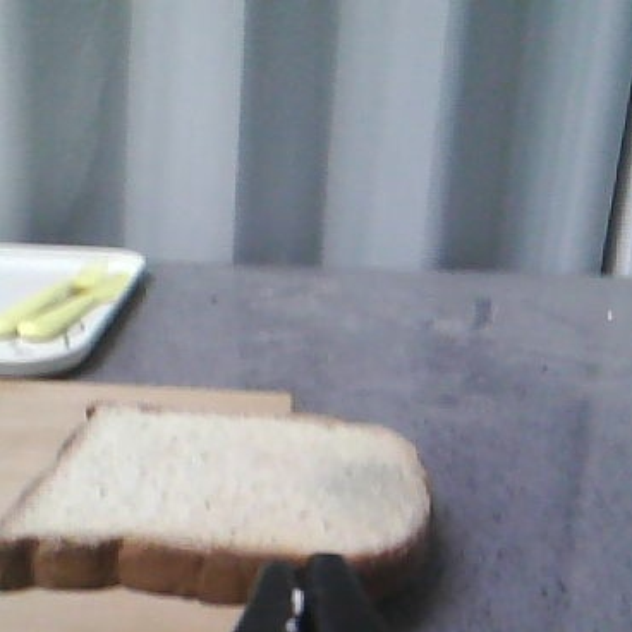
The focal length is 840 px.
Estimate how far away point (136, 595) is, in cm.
26.0
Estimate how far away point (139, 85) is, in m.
0.734
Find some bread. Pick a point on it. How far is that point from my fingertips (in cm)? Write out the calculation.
Where the fingertips would meet: at (316, 624), depth ≈ 11.7 cm
Bread: at (157, 502), depth ≈ 27.9 cm
Ahead = object depth - fingertip depth = 27.9 - 11.7 = 16.2 cm
Right of the fingertips ≈ -4.9 cm
Down from the fingertips ≈ 0.4 cm
Total distance = sqrt(ahead^2 + right^2 + down^2) = sqrt(16.2^2 + (-4.9)^2 + 0.4^2) = 16.9 cm
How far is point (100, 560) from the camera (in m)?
0.259
